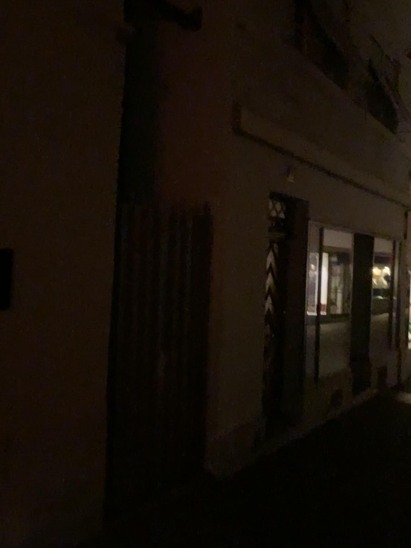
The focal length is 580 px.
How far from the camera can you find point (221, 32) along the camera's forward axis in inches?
183

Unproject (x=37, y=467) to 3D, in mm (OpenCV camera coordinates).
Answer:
(-908, 1045, 3168)

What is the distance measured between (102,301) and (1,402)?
84cm

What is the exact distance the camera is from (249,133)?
4.71 m

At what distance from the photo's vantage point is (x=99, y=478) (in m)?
3.57

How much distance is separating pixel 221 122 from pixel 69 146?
5.77 ft

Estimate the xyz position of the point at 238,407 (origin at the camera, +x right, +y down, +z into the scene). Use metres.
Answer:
(0.28, 1.13, 4.92)

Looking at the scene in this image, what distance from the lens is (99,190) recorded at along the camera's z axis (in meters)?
3.45

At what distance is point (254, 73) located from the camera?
185 inches

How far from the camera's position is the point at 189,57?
15.4ft

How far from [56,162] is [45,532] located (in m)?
2.02

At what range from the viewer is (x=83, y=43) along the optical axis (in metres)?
3.24

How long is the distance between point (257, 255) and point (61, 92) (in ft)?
7.69

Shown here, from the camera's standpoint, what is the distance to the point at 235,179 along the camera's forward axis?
471 cm

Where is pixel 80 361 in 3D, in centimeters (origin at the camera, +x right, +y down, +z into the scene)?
(-73, 51, 341)

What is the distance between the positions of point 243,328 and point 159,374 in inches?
40.6

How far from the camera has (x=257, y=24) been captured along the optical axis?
4687 millimetres
